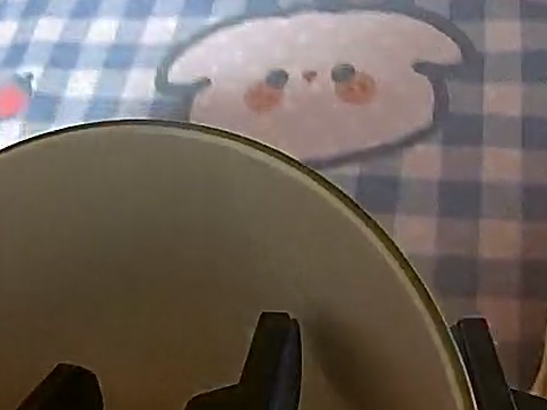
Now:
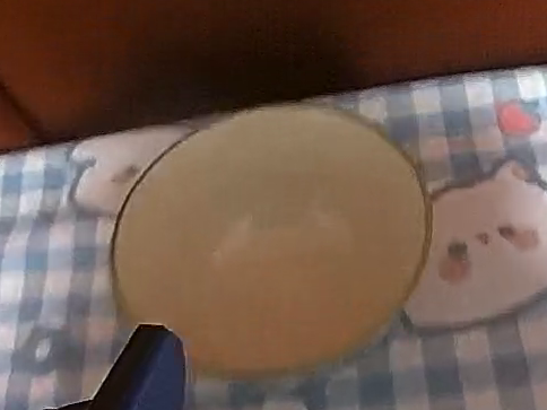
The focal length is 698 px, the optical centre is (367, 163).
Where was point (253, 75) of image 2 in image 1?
out of view
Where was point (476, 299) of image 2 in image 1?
out of view
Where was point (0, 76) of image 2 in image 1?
out of view
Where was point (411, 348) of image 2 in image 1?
out of view
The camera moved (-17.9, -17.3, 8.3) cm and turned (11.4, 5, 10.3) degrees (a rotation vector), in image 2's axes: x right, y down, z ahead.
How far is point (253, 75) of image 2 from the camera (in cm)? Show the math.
In image 1: out of view, so can't triangulate
Depth by eye: about 38.4 cm
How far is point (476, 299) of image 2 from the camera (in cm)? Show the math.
In image 1: out of view, so can't triangulate
Depth by eye: about 31.0 cm
